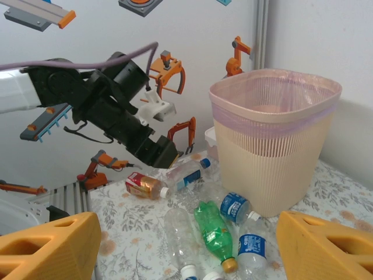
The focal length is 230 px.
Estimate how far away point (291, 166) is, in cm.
47.6
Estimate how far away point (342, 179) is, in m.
0.661
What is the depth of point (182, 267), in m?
0.486
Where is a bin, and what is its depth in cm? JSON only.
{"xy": [274, 157], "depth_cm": 46.2}
